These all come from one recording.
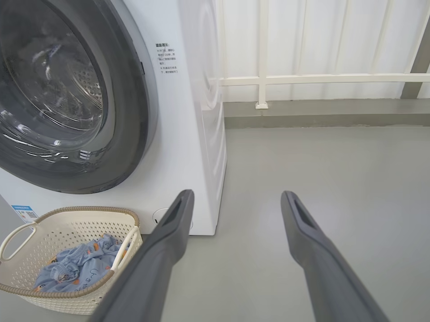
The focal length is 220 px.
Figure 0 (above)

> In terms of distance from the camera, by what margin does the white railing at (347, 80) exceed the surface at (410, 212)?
47.9cm
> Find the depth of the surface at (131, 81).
34.4cm
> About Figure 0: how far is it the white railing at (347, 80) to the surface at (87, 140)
117.4cm
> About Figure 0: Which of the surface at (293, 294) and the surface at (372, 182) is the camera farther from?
The surface at (372, 182)
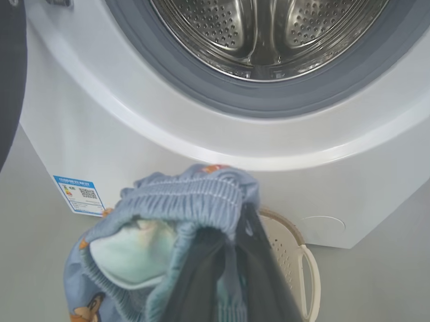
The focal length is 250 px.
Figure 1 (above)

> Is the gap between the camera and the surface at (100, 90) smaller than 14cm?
No
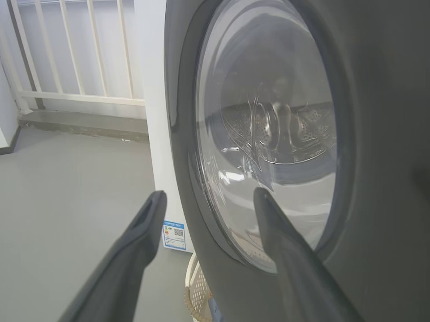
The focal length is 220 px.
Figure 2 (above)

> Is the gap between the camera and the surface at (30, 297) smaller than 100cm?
Yes
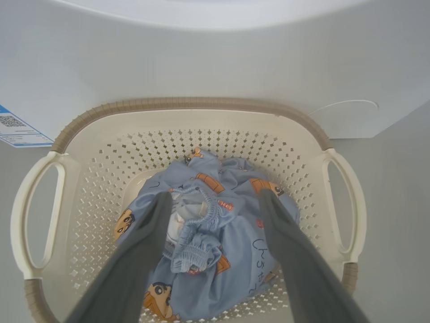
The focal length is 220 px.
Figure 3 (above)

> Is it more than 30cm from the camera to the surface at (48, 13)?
No
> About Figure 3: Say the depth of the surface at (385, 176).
36.3cm
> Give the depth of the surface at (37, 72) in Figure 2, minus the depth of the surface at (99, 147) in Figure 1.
94.6cm
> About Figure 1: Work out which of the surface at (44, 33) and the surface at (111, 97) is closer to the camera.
The surface at (44, 33)
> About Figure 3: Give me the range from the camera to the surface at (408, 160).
37.8cm
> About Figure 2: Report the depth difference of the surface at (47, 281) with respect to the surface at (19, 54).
-66.5cm
